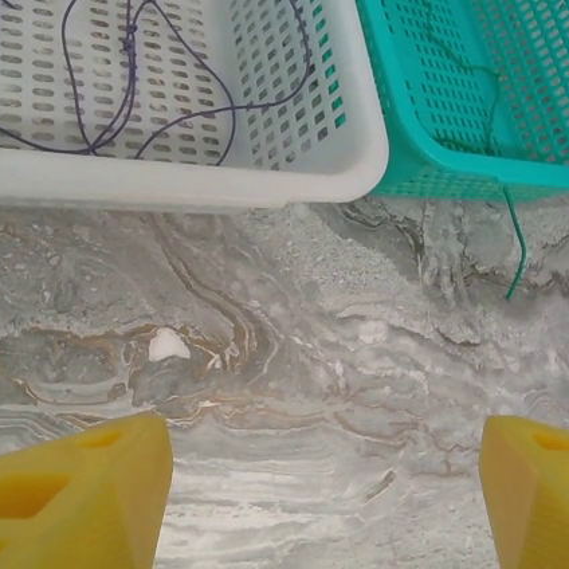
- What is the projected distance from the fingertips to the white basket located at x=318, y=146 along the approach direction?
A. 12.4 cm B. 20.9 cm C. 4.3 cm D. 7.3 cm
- B. 20.9 cm
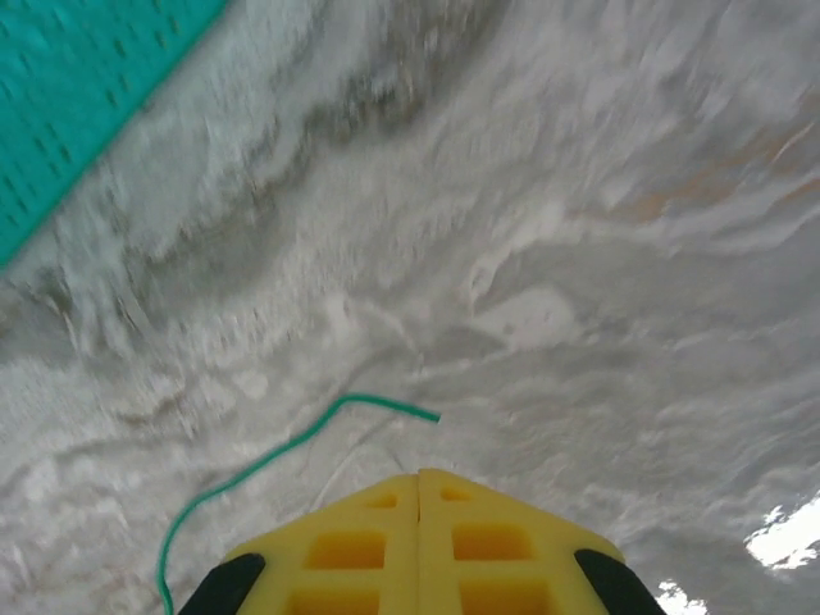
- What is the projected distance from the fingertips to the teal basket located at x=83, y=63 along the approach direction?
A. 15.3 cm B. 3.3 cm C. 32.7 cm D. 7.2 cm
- A. 15.3 cm
